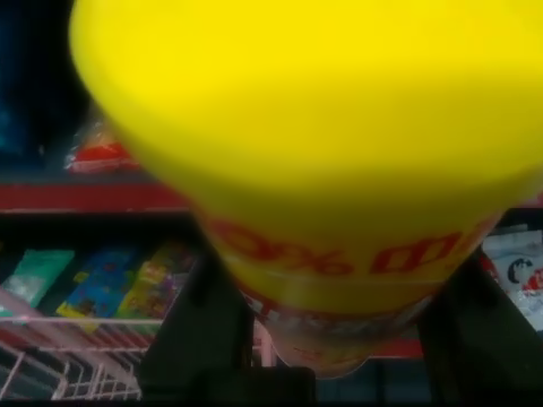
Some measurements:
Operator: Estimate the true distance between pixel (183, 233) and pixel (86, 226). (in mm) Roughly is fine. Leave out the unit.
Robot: 275
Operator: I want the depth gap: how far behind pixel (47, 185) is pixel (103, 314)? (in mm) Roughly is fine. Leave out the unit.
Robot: 299
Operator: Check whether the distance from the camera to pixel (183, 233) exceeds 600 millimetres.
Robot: Yes
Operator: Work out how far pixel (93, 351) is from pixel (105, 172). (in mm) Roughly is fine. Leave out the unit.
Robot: 334
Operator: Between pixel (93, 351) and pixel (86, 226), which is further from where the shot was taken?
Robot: pixel (86, 226)
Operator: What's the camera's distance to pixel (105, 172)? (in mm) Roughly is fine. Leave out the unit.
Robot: 558
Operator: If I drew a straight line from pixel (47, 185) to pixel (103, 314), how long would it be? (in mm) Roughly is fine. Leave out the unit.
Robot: 411
